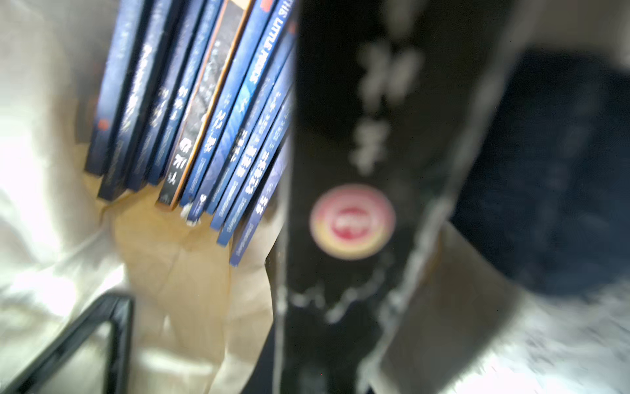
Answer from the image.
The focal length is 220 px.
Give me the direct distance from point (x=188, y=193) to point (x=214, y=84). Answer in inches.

Straight line: 3.1 in.

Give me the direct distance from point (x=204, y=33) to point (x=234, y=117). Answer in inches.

Straight line: 1.7 in.

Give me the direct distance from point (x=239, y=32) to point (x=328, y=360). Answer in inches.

Straight line: 5.8 in.

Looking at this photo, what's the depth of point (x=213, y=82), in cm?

It's about 13.2 cm away.

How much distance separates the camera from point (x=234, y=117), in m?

Approximately 0.140 m.

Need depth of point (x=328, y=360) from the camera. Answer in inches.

I'd estimate 2.4 in.

